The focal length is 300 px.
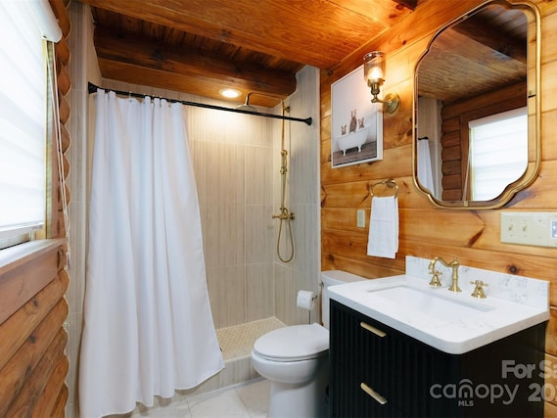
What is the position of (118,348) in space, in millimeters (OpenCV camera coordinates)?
(-940, 821, 1790)

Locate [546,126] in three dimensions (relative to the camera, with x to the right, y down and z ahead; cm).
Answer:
(96, -29, 102)

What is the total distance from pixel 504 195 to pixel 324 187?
1.21m

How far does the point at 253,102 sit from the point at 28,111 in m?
2.05

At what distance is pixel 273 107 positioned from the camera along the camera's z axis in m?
3.02

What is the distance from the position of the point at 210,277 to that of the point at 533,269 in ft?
7.81

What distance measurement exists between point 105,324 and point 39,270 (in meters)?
0.75

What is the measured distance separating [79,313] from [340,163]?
1790 millimetres

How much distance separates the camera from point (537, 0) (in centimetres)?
105

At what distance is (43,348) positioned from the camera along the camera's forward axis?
1141 mm

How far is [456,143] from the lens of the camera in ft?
4.35

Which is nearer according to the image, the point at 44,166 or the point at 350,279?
the point at 44,166

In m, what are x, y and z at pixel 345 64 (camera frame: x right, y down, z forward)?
(0.45, -0.97, 1.98)

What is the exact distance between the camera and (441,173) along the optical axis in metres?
1.37

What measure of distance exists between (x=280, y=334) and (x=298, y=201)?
1.12m

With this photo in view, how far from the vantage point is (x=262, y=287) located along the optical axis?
2989 millimetres

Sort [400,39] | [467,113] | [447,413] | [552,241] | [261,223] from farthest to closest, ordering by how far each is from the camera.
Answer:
1. [261,223]
2. [400,39]
3. [467,113]
4. [552,241]
5. [447,413]

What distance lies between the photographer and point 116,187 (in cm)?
182

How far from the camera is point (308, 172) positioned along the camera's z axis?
7.80ft

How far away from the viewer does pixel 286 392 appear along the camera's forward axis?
1686 mm

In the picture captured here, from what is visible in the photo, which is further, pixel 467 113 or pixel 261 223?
pixel 261 223

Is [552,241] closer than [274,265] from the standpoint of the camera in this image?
Yes

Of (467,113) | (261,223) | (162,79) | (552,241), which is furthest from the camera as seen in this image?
(261,223)
